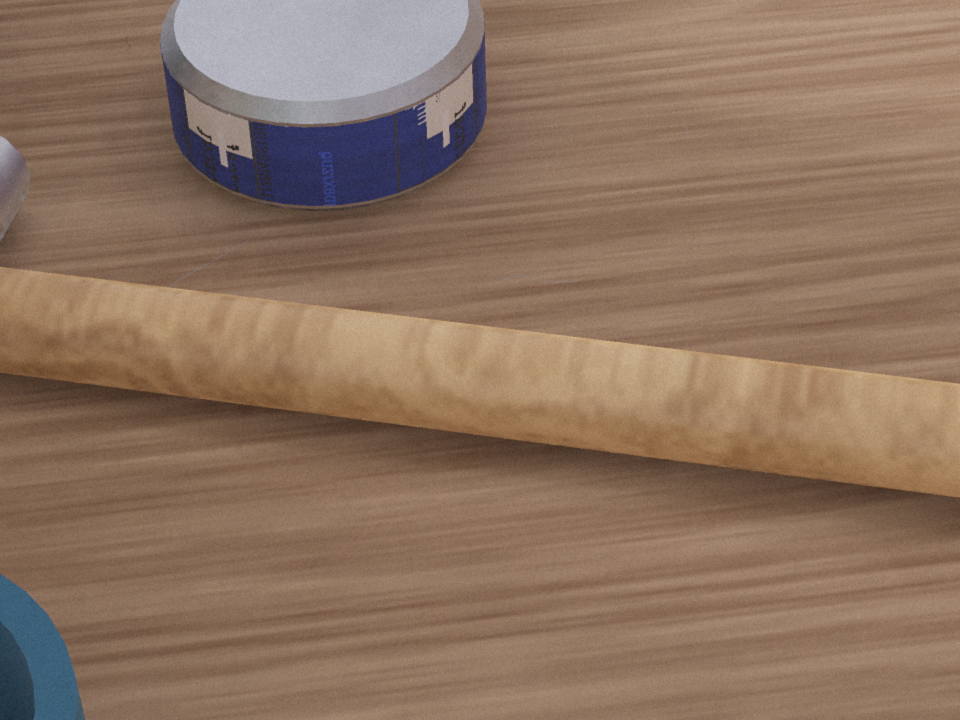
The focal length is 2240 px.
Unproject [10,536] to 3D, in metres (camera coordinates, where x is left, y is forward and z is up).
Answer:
(0.104, 0.498, -0.039)

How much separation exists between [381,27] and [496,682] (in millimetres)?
193

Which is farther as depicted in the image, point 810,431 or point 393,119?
point 393,119

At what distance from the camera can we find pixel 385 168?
22.43 inches

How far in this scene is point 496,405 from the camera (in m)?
0.500

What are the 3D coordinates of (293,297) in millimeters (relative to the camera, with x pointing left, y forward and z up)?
(46, 555, 15)

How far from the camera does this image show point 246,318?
20.14 inches

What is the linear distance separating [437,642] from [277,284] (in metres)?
0.124

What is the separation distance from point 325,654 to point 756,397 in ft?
0.358

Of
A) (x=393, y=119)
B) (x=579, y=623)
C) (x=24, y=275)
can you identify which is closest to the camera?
(x=579, y=623)

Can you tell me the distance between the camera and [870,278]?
555mm

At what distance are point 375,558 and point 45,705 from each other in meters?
0.106

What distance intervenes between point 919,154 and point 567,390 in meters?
0.149

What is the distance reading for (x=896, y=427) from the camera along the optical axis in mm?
484

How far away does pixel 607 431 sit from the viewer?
0.497 metres

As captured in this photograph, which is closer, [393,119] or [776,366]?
[776,366]

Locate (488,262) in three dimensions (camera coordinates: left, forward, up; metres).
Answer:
(-0.002, 0.563, 0.025)

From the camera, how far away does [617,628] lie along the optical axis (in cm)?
47.4

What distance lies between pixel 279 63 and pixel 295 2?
2.8 centimetres

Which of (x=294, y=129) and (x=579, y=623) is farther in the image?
(x=294, y=129)

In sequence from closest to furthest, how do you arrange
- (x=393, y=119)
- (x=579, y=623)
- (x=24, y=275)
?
1. (x=579, y=623)
2. (x=24, y=275)
3. (x=393, y=119)

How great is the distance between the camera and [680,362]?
497 millimetres

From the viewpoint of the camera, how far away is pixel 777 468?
495 mm
